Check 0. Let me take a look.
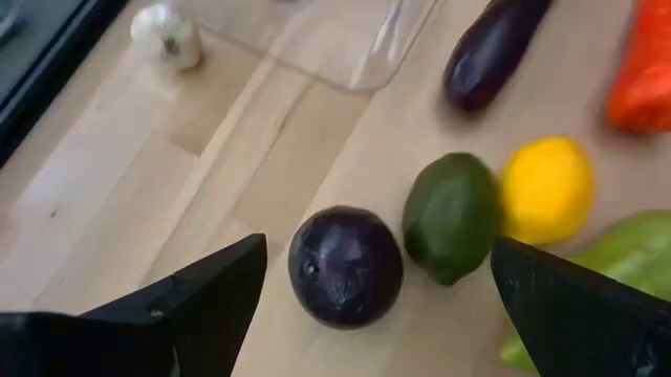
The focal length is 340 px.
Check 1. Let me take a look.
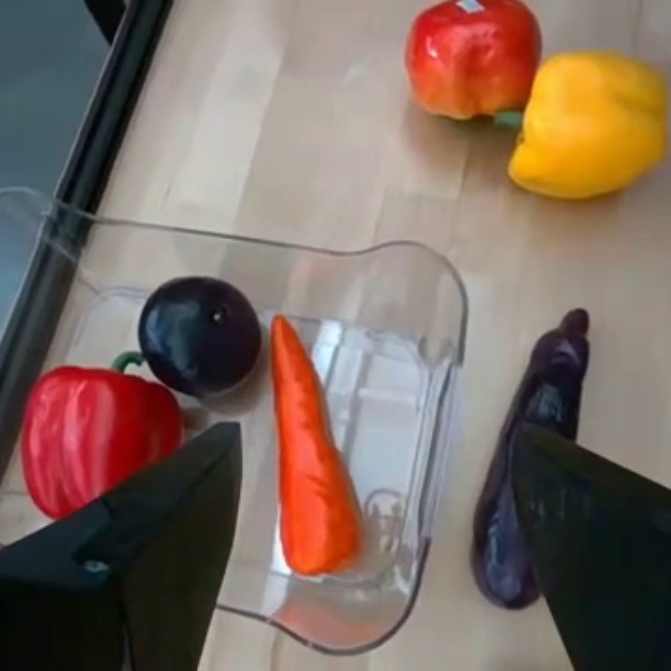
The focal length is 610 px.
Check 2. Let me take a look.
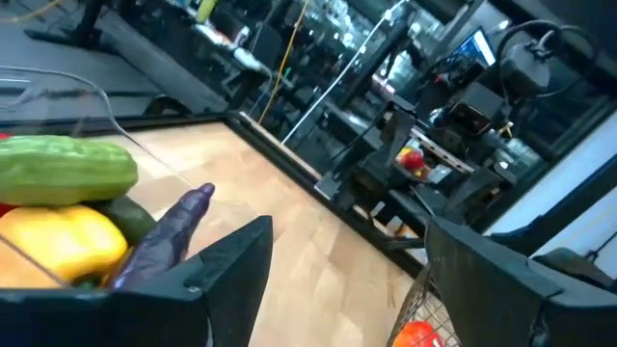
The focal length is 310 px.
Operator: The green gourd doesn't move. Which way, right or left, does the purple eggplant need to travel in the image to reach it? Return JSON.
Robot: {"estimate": "left"}
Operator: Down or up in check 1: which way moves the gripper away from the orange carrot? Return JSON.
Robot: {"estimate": "up"}
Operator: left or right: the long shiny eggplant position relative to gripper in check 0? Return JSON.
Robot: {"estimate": "right"}
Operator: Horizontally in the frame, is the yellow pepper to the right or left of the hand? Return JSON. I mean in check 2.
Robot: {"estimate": "left"}
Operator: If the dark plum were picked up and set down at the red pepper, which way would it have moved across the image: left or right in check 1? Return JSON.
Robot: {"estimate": "left"}
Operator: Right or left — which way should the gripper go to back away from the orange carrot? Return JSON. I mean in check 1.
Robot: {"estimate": "right"}
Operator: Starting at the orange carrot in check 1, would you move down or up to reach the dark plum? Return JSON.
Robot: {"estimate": "up"}
